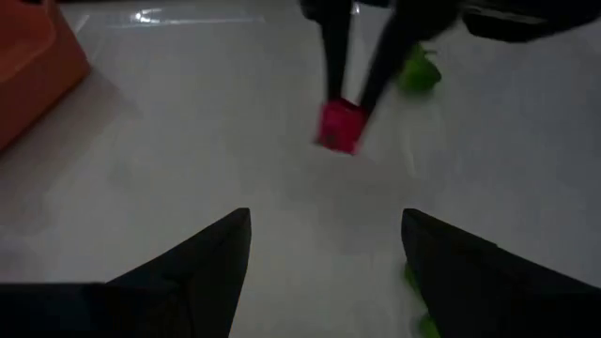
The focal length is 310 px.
> Estimate how much forward motion is left before the fingertips draw level with the orange basket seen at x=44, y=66. Roughly is fine.
0.20 m.
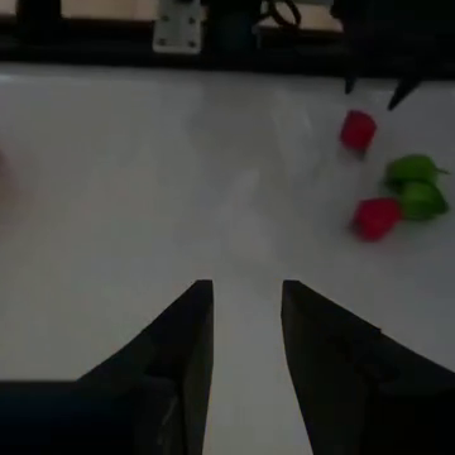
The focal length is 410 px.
> Estimate how much forward motion is left before the fingertips draw level with the small red pepper seen at x=379, y=214. Roughly is fine.
0.18 m.
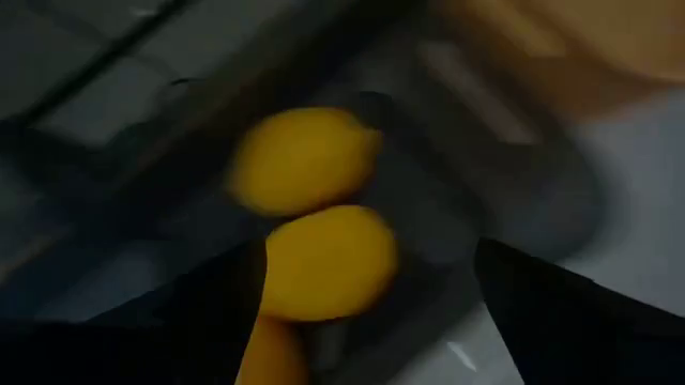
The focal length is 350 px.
> Estimate how much forward motion is left before the fingertips draw level with the yellow fruit seen at x=332, y=250. Roughly is fine.
0.05 m.
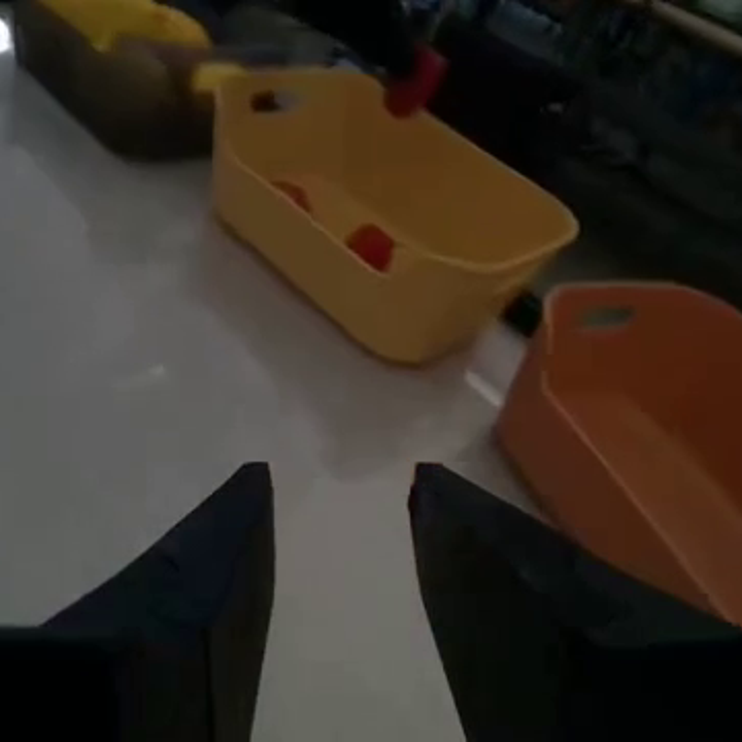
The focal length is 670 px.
> Estimate how much forward motion is left before the fingertips draw level with the orange basket seen at x=716, y=473. Roughly is fine.
0.21 m.
